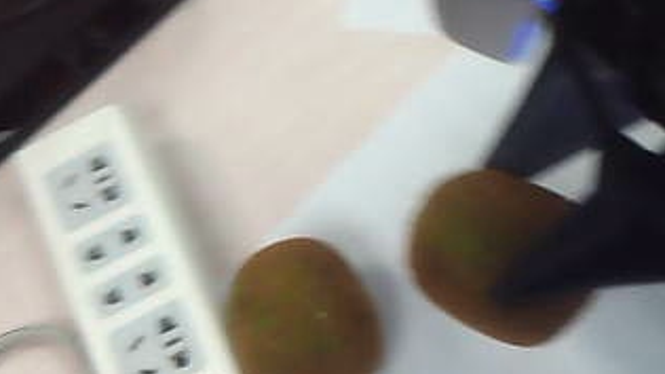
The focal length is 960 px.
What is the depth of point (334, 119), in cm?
45.9
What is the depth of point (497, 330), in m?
0.344
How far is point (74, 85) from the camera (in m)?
0.488
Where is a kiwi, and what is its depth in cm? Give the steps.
Location: (302, 326)
Endpoints: (237, 356), (366, 292)
Size in the image = sqrt((366 - 237)^2 + (356 - 292)^2) = 144 px
Actual size ≈ 5.7 cm
Depth = focal length * actual size / size in the image = 960 * 5.7 / 144 = 38.0 cm
